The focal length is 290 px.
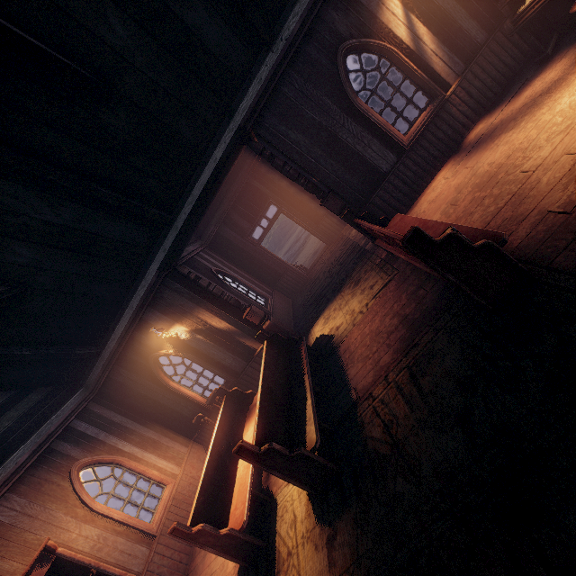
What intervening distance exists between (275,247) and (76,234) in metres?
31.0

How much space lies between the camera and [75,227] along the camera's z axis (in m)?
5.44

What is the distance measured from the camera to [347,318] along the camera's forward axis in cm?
592

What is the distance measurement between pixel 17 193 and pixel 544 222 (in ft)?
24.1

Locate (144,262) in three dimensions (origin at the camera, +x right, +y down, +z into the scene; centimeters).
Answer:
(-338, -60, 679)

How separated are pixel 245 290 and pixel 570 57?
8.34 meters

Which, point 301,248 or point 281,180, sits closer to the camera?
point 281,180

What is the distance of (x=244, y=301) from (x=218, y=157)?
3988 mm

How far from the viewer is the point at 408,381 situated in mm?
3496

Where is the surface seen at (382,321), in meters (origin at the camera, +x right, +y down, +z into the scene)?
(1.57, 0.56, 4.80)

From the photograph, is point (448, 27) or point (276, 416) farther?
point (448, 27)

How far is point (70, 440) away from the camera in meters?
6.55

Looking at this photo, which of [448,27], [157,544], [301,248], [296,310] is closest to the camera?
[448,27]

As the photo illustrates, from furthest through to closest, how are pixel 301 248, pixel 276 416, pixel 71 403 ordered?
pixel 301 248, pixel 71 403, pixel 276 416

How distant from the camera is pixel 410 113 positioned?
1455 centimetres

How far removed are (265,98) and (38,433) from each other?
848 cm

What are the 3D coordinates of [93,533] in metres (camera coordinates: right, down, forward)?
(-3.72, 4.68, 5.50)

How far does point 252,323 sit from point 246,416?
2.24m

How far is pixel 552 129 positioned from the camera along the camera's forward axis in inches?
151

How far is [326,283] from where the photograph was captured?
335 inches

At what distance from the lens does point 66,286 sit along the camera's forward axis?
602 centimetres

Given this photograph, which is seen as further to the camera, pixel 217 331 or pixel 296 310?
pixel 296 310

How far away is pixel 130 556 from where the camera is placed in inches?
218
